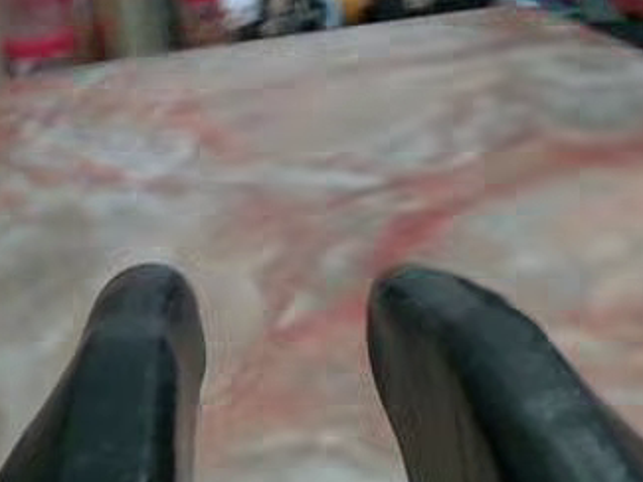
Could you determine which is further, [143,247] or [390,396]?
[143,247]

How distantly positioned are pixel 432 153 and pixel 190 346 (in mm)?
455

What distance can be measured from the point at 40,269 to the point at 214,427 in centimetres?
17.4

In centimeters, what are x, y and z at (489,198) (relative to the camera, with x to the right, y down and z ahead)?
(9.2, -2.4, 46.8)

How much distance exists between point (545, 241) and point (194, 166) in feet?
0.769

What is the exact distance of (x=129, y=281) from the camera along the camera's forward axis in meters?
0.096

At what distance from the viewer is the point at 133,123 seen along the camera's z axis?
63.1cm

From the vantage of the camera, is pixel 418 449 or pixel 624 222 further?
pixel 624 222

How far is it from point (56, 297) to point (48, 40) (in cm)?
81.9

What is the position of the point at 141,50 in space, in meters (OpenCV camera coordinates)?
(-0.267, -0.283, 1.160)

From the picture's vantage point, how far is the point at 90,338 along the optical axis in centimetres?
7.8

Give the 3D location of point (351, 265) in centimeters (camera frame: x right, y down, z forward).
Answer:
(1.4, 1.3, 41.1)

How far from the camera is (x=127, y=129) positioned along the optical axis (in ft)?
2.021

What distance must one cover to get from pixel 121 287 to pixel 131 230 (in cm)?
37.7

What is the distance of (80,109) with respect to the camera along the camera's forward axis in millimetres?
681

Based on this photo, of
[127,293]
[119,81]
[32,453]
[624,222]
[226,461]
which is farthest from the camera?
[119,81]

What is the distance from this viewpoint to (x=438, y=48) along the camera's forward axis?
0.784 meters

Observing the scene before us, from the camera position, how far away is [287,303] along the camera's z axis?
385 mm

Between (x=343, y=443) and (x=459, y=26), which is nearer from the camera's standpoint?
(x=343, y=443)

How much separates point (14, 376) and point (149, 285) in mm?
285

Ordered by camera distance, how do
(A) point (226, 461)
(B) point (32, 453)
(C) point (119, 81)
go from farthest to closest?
(C) point (119, 81) → (A) point (226, 461) → (B) point (32, 453)

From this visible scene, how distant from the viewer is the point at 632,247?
412 millimetres

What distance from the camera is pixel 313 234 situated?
443mm
